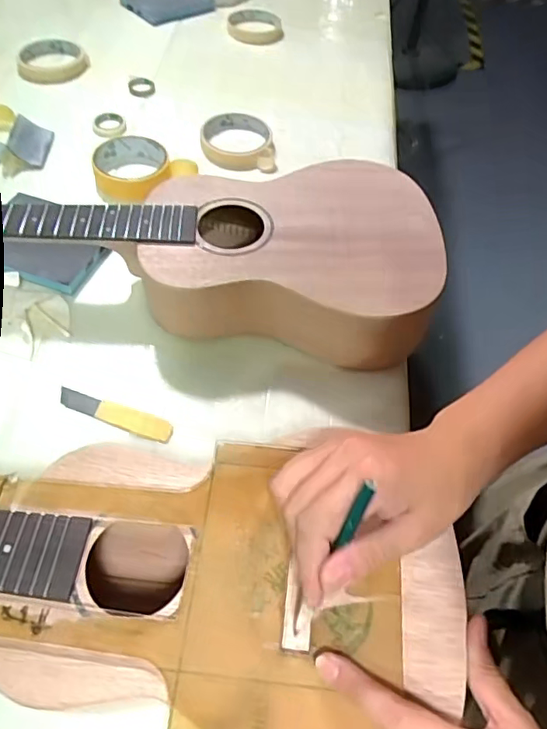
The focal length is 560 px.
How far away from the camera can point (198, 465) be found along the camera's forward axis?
17.09 inches

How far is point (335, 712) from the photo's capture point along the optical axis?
0.929 feet

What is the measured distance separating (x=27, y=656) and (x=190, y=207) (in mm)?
369

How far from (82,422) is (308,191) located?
29.2cm

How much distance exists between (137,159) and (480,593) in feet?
1.902

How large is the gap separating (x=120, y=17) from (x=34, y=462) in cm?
77.5

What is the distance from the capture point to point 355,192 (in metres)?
0.530

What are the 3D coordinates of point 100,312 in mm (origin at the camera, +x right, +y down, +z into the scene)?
(-163, -49, 524)

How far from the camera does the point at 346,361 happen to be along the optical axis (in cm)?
48.8

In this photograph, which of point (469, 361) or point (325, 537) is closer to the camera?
point (325, 537)

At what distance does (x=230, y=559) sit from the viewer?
1.062 feet

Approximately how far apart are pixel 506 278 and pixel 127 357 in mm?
1753

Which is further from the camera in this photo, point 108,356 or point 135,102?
point 135,102

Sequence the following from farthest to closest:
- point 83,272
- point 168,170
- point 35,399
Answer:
1. point 168,170
2. point 83,272
3. point 35,399

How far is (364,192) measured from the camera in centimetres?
53.2

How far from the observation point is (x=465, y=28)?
2082mm

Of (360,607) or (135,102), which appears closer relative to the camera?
(360,607)

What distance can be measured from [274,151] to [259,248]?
24.6cm

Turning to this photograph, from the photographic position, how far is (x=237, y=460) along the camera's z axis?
1.185 ft

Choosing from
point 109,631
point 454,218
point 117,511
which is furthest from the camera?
point 454,218

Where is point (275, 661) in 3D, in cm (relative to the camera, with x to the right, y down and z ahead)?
(0.1, 15.8, 29.6)

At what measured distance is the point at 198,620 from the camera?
0.305 metres

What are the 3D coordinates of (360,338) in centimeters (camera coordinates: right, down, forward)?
(7.3, -2.2, 46.9)
